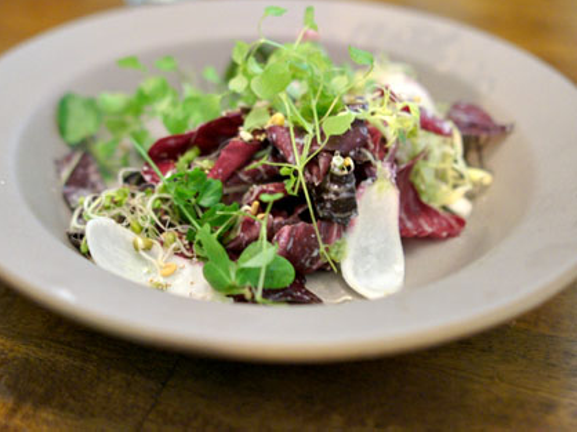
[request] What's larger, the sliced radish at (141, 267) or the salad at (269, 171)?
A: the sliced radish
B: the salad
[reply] B
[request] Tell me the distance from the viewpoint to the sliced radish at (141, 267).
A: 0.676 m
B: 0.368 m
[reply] B
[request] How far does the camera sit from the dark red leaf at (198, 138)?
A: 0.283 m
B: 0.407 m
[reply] B
